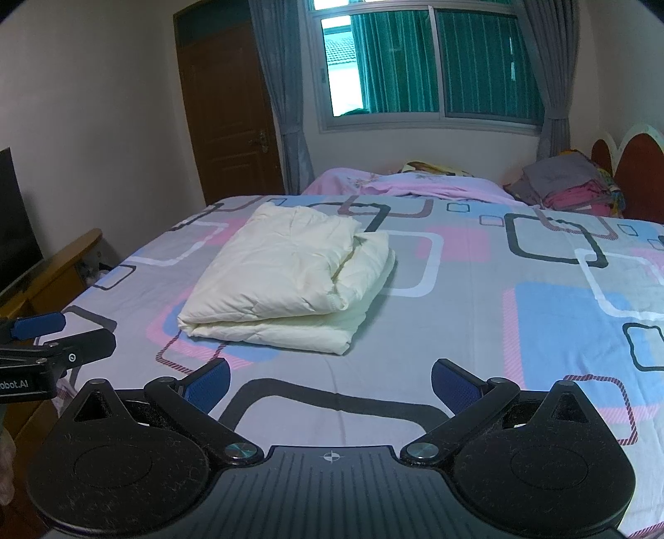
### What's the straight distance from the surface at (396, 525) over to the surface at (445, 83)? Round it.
225 centimetres

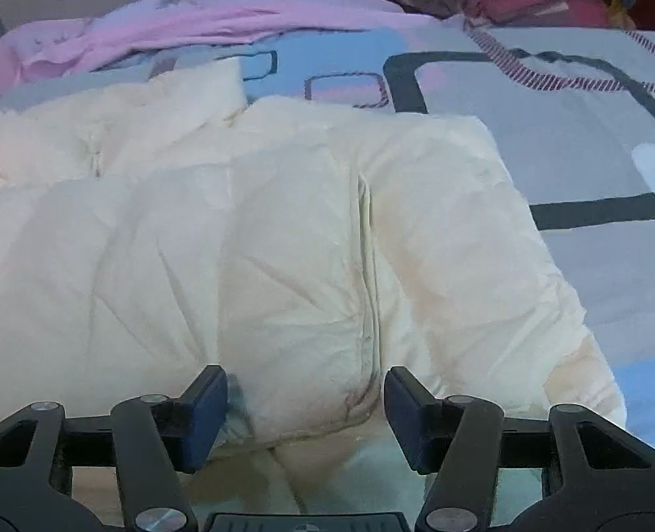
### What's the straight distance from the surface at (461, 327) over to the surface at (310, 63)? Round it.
31 centimetres

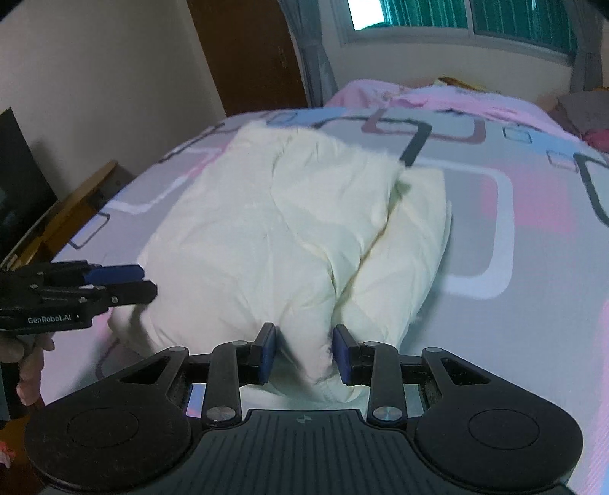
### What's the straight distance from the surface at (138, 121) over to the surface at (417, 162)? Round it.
211 centimetres

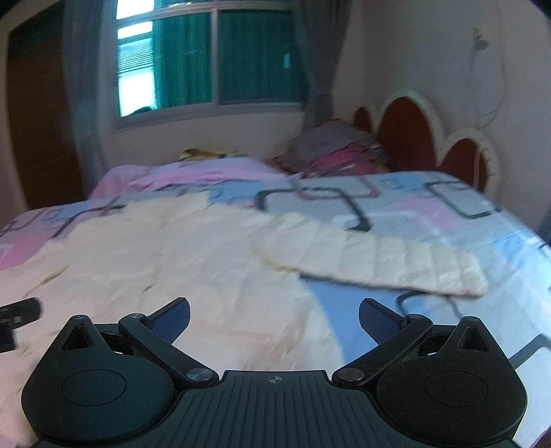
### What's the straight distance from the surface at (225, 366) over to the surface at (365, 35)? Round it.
227 centimetres

